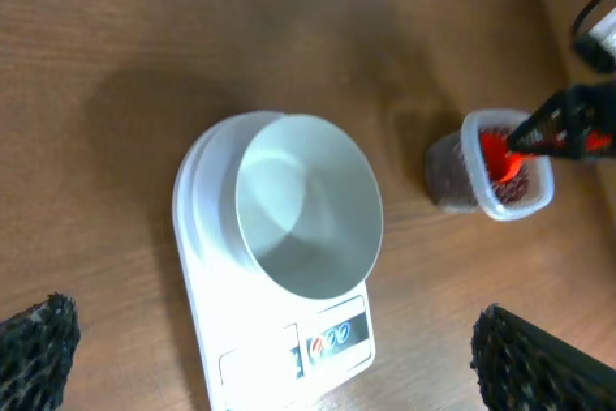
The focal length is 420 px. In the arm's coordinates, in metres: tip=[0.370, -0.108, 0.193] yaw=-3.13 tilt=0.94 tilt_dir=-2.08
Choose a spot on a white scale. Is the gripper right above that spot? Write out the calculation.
White scale: at (287, 345)
Spot straight below the gripper: (91, 319)
Gap right in the image ≈ 0.134 m
Gap up in the image ≈ -0.017 m
Image right, in the arm's axes = (cos(yaw), sin(yaw)) = (cos(-3.13), sin(-3.13)) = (-1.000, -0.012)
Image up, in the arm's axes = (-sin(yaw), cos(yaw)) = (0.012, -1.000)
Move = gap right · image right + gap up · image up = 0.134 · (-1.000, -0.012) + (-0.017) · (0.012, -1.000) = (-0.134, 0.015) m
Target = tip + move = (0.370, -0.108) + (-0.134, 0.015) = (0.236, -0.093) m
Distance to move = √((-0.134)² + 0.015²) = 0.135 m
Lined up (within 0.02 m)? 0.135 ≥ 0.02, so no
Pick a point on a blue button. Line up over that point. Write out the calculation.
Blue button: at (344, 326)
Spot straight below the gripper: (91, 319)
Gap right in the image ≈ 0.191 m
Gap up in the image ≈ -0.004 m
Image right, in the arm's axes = (cos(yaw), sin(yaw)) = (cos(-3.13), sin(-3.13)) = (-1.000, -0.012)
Image up, in the arm's axes = (-sin(yaw), cos(yaw)) = (0.012, -1.000)
Move = gap right · image right + gap up · image up = 0.191 · (-1.000, -0.012) + (-0.004) · (0.012, -1.000) = (-0.191, 0.002) m
Target = tip + move = (0.370, -0.108) + (-0.191, 0.002) = (0.179, -0.106) m
Distance to move = √((-0.191)² + 0.002²) = 0.191 m
Lined up before moving (within 0.02 m)? 0.191 ≥ 0.02, so no
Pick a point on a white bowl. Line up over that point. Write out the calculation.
White bowl: at (310, 210)
Spot straight below the gripper: (91, 319)
Gap right in the image ≈ 0.137 m
Gap up in the image ≈ 0.079 m
Image right, in the arm's axes = (cos(yaw), sin(yaw)) = (cos(-3.13), sin(-3.13)) = (-1.000, -0.012)
Image up, in the arm's axes = (-sin(yaw), cos(yaw)) = (0.012, -1.000)
Move = gap right · image right + gap up · image up = 0.137 · (-1.000, -0.012) + 0.079 · (0.012, -1.000) = (-0.136, -0.081) m
Target = tip + move = (0.370, -0.108) + (-0.136, -0.081) = (0.234, -0.189) m
Distance to move = √((-0.136)² + (-0.081)²) = 0.158 m
Lined up before moving (within 0.02 m)? 0.158 ≥ 0.02, so no
